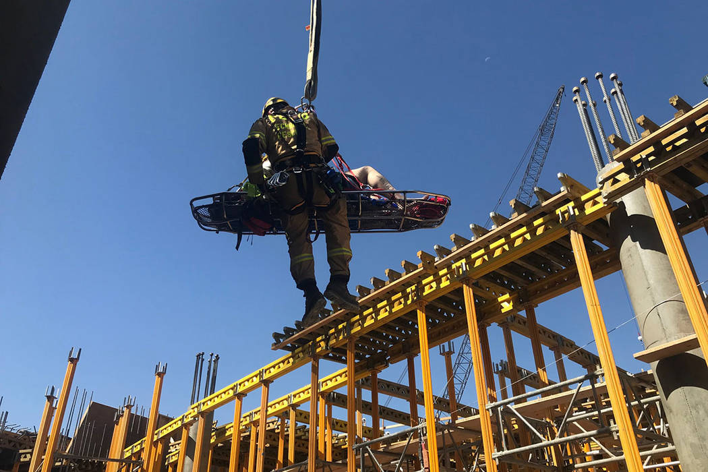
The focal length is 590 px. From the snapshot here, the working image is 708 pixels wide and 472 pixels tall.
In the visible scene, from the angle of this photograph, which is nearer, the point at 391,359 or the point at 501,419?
the point at 501,419

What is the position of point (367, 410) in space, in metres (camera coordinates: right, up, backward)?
(0.55, -6.94, -23.56)

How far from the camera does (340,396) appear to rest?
837 inches

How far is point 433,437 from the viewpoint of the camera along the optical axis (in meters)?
12.9

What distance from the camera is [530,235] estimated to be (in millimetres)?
12898

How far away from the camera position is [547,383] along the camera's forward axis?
47.2 ft

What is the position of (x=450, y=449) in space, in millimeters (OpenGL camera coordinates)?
(2478, -5505, -15258)

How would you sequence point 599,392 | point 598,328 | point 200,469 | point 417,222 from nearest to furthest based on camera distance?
1. point 598,328
2. point 599,392
3. point 417,222
4. point 200,469

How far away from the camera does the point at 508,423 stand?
41.7 feet

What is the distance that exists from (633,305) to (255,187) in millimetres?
9589

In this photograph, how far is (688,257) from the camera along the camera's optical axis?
10.7m

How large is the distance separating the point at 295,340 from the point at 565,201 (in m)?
9.24

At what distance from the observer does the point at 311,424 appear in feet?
53.2

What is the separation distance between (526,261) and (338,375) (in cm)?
779

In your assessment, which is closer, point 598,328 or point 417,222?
point 598,328

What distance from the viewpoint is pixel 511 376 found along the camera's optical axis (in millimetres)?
14898

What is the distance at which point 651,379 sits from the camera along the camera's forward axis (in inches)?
552

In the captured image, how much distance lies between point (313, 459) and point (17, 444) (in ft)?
68.6

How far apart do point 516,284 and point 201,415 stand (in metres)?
13.7

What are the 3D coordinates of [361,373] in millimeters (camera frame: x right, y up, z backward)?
(254, -4494, -19375)

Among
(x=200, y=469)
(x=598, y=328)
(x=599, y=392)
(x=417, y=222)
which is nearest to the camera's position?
(x=598, y=328)

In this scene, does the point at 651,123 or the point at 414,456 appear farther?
the point at 414,456

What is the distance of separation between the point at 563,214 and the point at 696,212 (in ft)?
9.17
